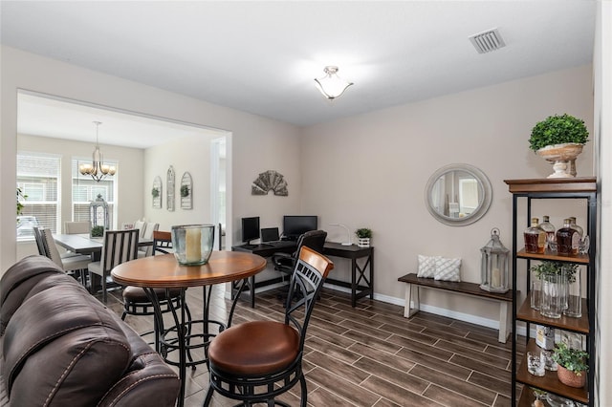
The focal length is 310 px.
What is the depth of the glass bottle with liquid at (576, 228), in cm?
180.1
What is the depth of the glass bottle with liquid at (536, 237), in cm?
191.1
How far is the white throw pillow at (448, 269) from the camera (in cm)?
347.7
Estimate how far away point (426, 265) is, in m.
3.62
